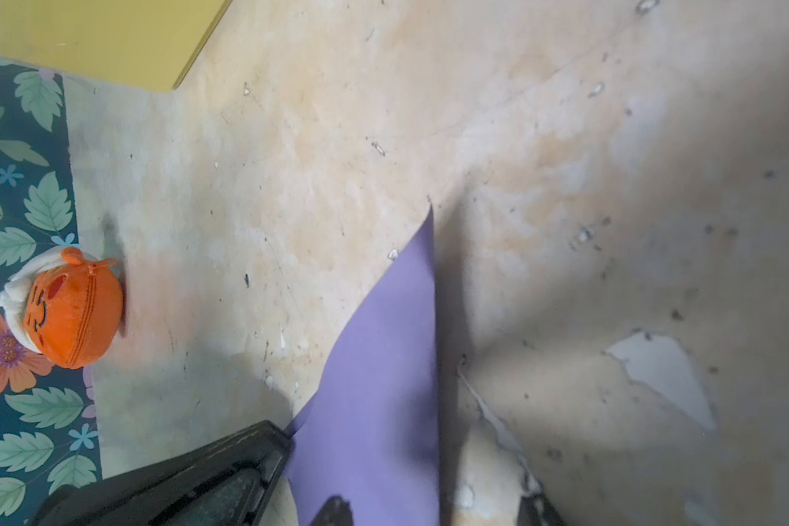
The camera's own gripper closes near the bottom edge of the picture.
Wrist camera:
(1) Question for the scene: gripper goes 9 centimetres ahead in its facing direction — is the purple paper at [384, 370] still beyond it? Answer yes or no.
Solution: No
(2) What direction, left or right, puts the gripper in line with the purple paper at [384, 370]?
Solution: Left
